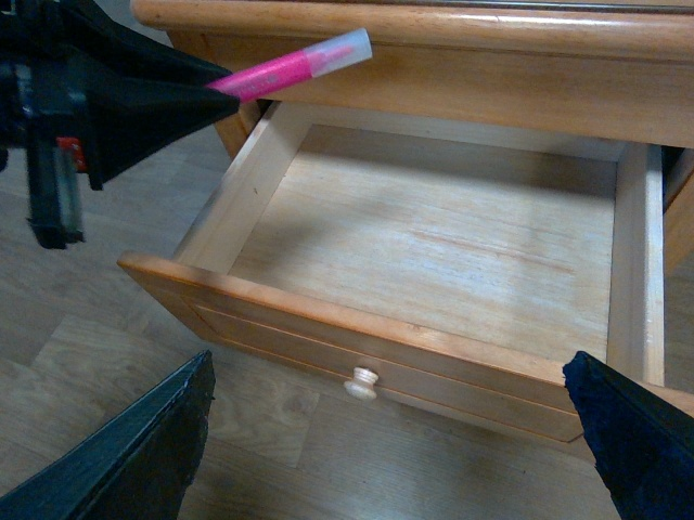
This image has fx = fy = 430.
(1) Could you tell me how far to the left or right the open drawer at x=358, y=336 is from the fingers in mm?
Solution: left by 2 mm
(2) How much further along its pointing direction must the tool tip go to reach the level of the open drawer at x=358, y=336 in mm?
Solution: about 131 mm
